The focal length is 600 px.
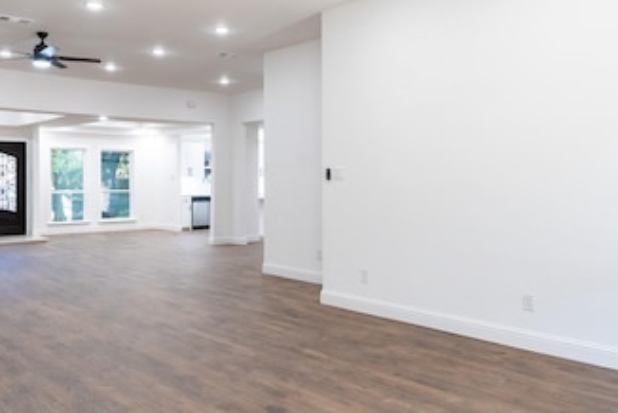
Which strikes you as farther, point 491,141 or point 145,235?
point 145,235

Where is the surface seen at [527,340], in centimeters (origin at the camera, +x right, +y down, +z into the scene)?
(156, 94, 445)

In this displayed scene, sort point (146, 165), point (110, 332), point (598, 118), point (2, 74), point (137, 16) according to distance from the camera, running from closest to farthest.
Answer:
point (598, 118)
point (110, 332)
point (137, 16)
point (2, 74)
point (146, 165)

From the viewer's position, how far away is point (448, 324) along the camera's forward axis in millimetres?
4935

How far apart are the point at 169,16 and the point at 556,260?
4.21m

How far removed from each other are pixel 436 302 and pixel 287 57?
3.79 m

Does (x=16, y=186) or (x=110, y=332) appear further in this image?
(x=16, y=186)

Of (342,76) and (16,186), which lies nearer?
(342,76)

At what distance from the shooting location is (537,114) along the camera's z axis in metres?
4.34

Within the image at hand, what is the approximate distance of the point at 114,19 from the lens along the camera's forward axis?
603cm

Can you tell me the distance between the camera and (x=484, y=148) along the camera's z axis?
4651 mm

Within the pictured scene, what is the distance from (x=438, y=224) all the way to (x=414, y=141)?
734mm

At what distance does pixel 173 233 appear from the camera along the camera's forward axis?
13.2 m

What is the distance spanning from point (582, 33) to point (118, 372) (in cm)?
383

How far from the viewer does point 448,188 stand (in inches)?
193

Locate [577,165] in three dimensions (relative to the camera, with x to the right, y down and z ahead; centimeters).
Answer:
(181, -29, 416)

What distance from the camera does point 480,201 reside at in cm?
470

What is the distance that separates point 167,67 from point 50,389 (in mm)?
5887

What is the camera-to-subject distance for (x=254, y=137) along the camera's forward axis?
37.0 ft

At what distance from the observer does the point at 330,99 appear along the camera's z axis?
581cm

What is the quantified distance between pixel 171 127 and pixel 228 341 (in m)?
9.16

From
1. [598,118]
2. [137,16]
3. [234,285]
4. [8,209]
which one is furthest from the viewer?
[8,209]

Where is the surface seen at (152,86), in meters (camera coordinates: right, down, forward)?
(-2.73, -2.11, 10.16)
